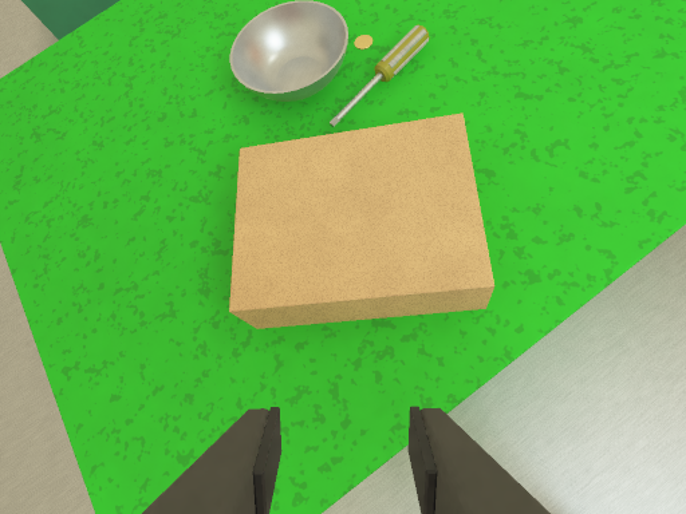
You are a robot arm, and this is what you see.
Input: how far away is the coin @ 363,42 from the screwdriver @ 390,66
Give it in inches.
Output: 3.0
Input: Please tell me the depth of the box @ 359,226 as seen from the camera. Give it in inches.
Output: 14.8
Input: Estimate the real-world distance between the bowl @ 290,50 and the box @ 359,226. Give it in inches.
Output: 12.1
